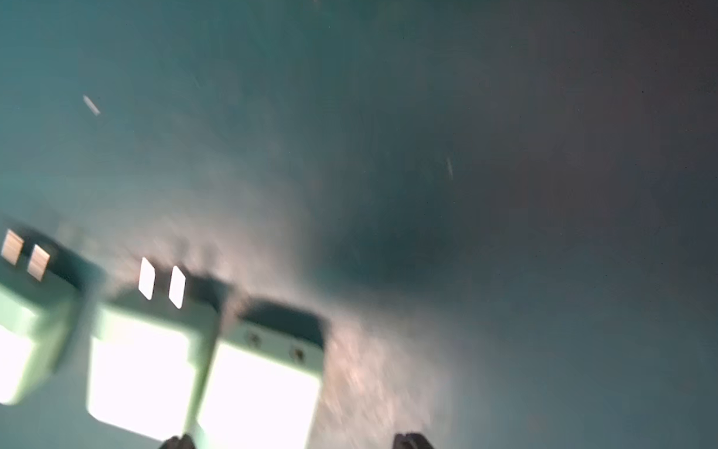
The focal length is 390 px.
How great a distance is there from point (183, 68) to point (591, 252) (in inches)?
6.66

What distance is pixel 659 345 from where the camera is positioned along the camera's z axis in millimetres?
169

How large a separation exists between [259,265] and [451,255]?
2.99 inches

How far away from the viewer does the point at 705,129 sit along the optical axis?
0.541 feet

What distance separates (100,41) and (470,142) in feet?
0.498

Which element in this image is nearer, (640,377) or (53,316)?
(53,316)

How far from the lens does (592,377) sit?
169 millimetres

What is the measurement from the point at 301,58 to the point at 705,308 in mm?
171

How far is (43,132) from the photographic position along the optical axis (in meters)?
0.148

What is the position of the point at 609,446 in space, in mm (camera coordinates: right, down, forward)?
(94, 81, 171)

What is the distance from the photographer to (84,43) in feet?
0.485

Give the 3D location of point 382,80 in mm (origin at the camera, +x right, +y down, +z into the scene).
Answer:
(7, -50, 157)

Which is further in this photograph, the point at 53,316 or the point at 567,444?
the point at 567,444

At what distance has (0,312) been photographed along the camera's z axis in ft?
0.417

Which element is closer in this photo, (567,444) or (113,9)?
(113,9)

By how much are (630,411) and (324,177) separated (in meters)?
0.144

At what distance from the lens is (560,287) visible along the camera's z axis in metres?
0.166

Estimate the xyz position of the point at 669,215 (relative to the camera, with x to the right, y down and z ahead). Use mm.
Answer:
(107, -2, 166)

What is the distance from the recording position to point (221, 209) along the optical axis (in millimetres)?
156

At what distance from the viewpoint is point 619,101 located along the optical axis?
163 mm

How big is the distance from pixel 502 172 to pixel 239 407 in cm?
12.6
